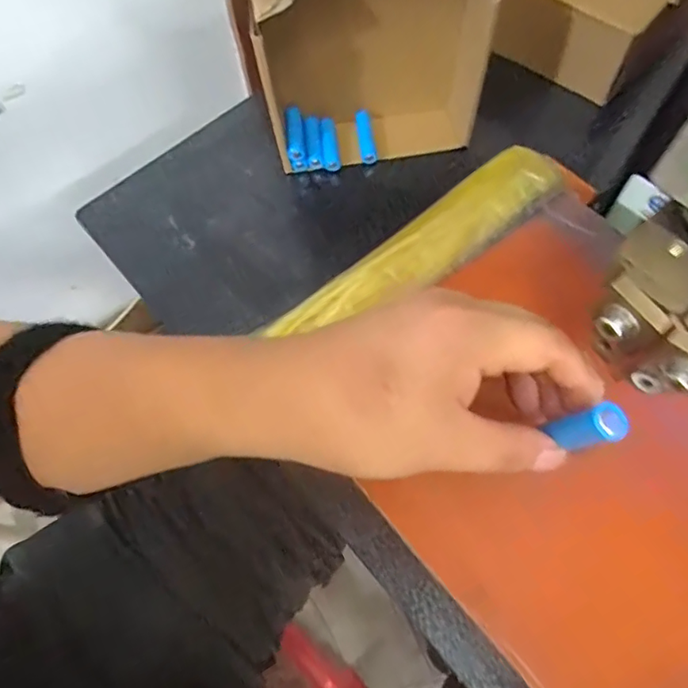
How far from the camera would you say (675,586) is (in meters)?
0.236

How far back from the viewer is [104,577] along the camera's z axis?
1.380ft

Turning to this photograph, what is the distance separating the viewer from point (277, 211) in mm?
459

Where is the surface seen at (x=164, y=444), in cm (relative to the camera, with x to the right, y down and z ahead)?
(-7.5, 4.2, 22.0)

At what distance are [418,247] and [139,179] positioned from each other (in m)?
0.304

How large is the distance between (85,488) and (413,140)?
0.376m

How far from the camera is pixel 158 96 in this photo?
82.8 centimetres

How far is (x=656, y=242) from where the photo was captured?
0.175 m

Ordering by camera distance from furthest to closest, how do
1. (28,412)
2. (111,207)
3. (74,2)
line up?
1. (74,2)
2. (111,207)
3. (28,412)

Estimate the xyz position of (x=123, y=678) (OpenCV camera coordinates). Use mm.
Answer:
(-164, 248, 390)

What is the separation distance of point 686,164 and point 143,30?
0.772 metres

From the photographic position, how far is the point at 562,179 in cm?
30.2

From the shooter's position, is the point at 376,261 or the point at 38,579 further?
the point at 38,579

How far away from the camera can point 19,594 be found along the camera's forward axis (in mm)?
413

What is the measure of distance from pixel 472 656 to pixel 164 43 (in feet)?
2.693

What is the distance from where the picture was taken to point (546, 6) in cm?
42.6

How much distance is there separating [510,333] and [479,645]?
0.737ft

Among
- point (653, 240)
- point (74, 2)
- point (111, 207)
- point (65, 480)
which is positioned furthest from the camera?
point (74, 2)

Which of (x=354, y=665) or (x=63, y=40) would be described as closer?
(x=63, y=40)

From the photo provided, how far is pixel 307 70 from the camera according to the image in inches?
17.43

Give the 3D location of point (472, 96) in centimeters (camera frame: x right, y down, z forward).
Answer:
(10.2, -19.8, 42.0)

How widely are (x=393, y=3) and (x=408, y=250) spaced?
24.0cm
